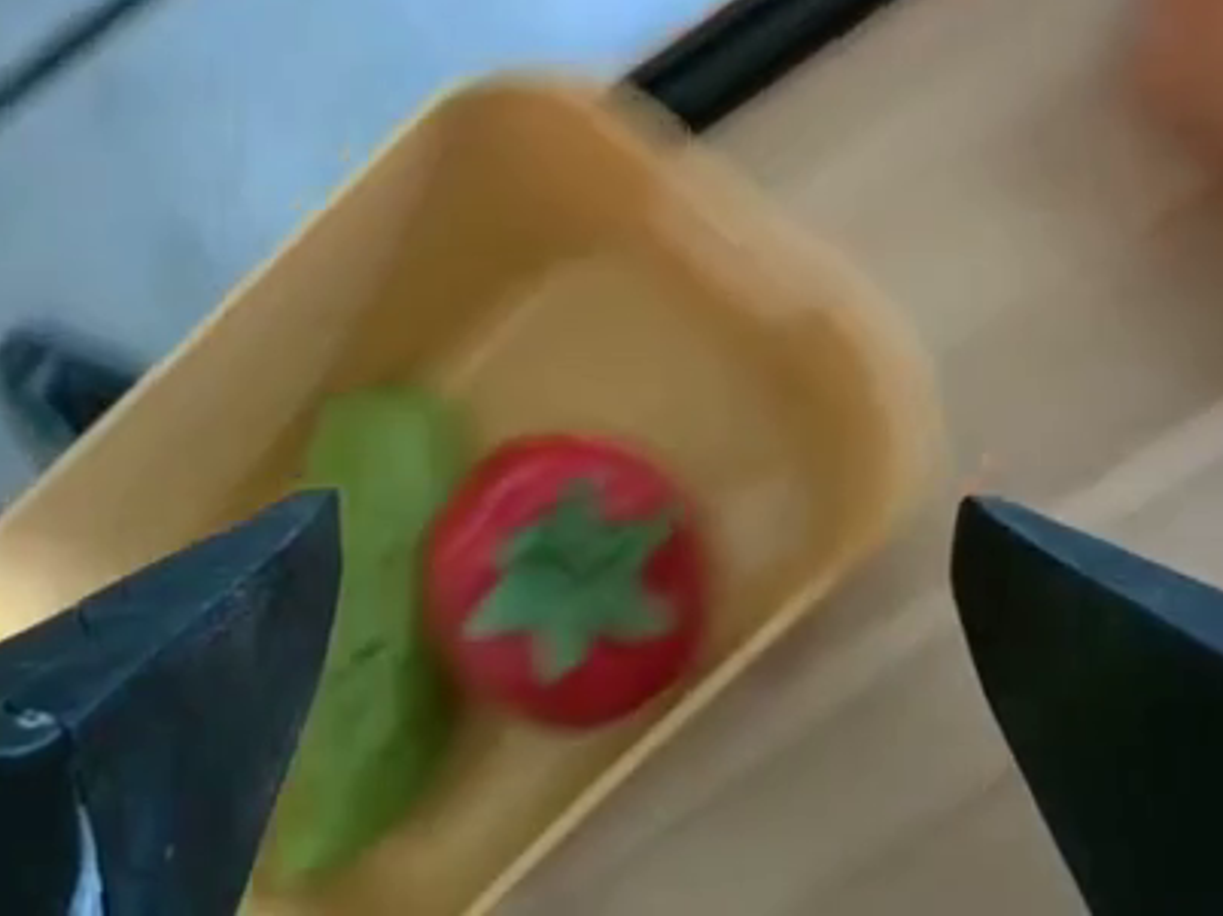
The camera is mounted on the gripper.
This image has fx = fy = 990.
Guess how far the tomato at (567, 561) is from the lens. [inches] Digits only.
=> 8.6
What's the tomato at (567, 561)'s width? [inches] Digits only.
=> 2.6
